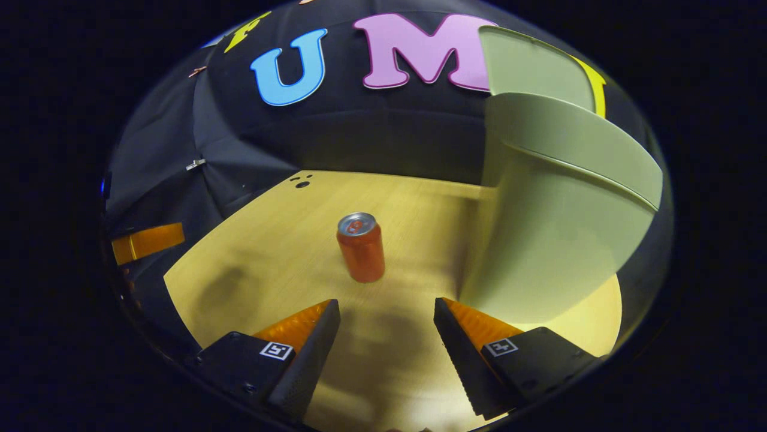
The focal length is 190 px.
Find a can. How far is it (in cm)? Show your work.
Location: (358, 234)
Edges: (340, 249), (382, 245)
Size in the image = sqrt((382 - 340)^2 + (249 - 245)^2) = 42 px
True size ≈ 5.8 cm
Depth = focal length * true size / size in the image = 190 * 5.8 / 42 = 26.2 cm
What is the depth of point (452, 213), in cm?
44.4
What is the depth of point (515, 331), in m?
0.075
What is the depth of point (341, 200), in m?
0.538
